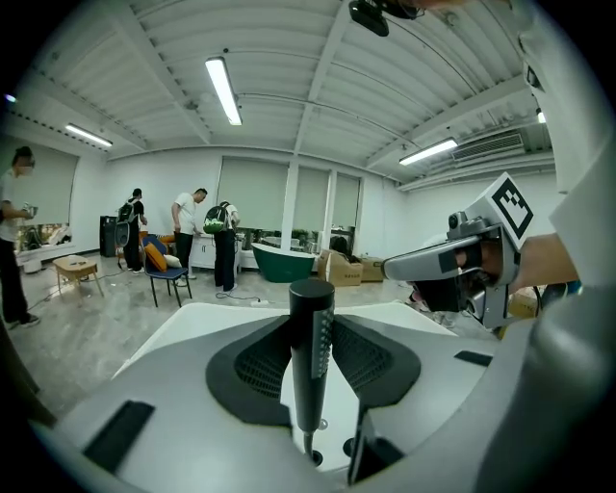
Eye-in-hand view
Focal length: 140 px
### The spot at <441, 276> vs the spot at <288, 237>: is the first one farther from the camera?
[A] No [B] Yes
A

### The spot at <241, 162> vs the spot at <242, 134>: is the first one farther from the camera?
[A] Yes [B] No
A

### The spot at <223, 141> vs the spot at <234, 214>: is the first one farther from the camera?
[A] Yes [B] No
A

